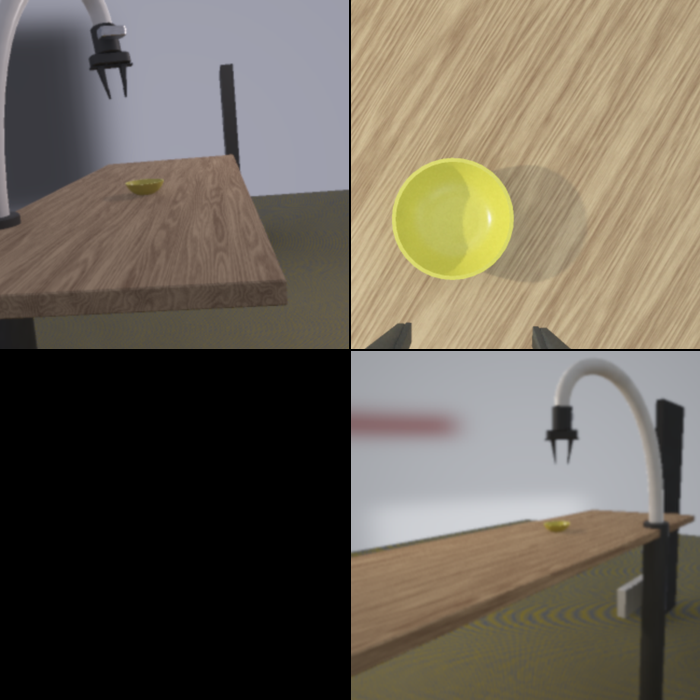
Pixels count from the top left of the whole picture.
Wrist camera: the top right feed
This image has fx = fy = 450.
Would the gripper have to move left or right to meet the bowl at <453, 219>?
Left.
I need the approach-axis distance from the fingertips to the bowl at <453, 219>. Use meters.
0.247 meters.
